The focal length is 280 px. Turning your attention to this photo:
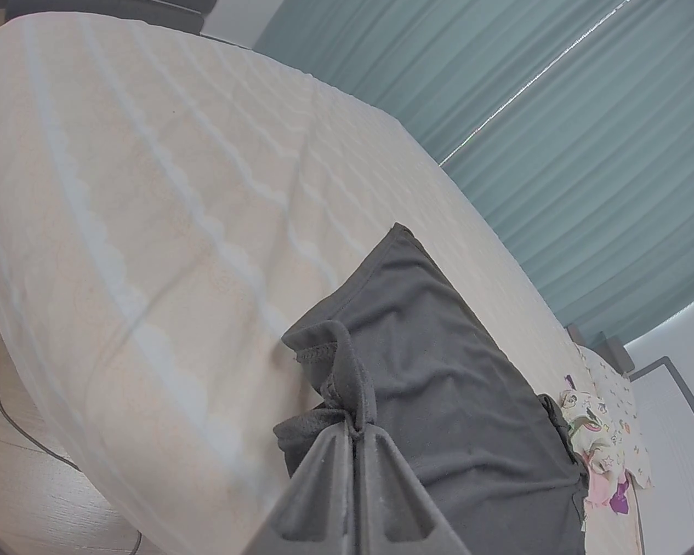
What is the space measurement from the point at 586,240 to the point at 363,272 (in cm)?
175.3

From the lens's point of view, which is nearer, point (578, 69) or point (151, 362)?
point (151, 362)

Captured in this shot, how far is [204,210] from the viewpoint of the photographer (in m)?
0.200

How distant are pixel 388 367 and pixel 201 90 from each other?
15.14 inches

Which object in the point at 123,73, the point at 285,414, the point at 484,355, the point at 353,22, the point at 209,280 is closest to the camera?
the point at 285,414

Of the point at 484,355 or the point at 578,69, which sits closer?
the point at 484,355

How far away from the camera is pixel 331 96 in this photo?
720mm

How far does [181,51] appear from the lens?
0.321 m

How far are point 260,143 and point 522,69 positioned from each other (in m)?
1.680

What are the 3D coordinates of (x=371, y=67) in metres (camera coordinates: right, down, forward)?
(0.148, -1.324, 1.550)

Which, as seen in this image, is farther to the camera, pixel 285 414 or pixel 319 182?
pixel 319 182

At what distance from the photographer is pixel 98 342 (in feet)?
0.373

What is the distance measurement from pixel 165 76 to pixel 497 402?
0.571m

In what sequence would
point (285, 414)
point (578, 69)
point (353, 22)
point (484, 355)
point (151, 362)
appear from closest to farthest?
point (151, 362) → point (285, 414) → point (484, 355) → point (578, 69) → point (353, 22)

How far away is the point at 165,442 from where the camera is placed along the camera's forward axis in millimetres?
111

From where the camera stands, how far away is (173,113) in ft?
0.780

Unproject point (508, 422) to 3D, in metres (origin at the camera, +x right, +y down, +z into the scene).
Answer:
(0.203, 0.181, 0.303)

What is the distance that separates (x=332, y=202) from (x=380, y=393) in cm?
23.0

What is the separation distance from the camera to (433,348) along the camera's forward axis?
0.906 ft

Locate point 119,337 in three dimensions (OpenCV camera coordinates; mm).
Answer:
(-116, 30, 121)

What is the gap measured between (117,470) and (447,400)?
0.251 m

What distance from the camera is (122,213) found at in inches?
5.98

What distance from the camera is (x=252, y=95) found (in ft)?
1.267
